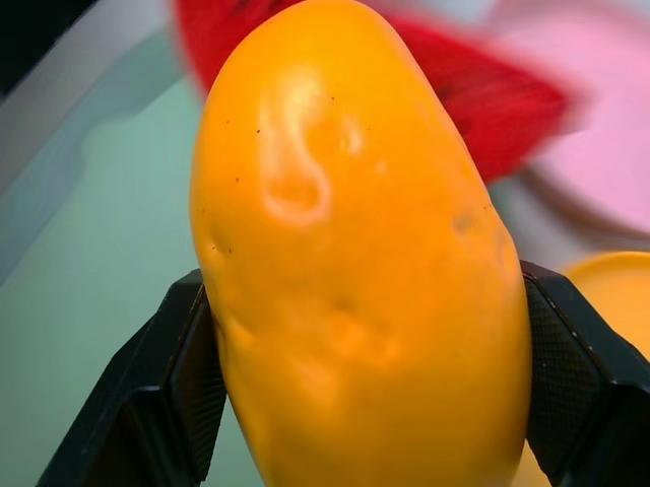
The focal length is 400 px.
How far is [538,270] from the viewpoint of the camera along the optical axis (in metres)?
0.077

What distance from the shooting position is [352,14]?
0.070 meters

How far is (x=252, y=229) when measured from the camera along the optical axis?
0.191 ft

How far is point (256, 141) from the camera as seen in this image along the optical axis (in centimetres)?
6.1

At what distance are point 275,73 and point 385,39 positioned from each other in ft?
0.069

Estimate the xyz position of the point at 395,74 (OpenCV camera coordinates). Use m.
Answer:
(0.013, -0.027, 0.065)

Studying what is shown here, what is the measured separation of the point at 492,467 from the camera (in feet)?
0.207

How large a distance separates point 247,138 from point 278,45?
0.019 m

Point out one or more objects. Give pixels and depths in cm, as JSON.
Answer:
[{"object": "mango", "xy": [356, 254], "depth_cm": 5.6}]

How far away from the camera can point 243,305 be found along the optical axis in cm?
6.1

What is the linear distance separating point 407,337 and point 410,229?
1.5cm

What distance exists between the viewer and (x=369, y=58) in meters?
0.064

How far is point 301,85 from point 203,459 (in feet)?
0.207

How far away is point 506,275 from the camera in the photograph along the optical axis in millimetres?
65

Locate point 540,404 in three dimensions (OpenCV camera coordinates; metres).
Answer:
(0.039, 0.029, 0.070)
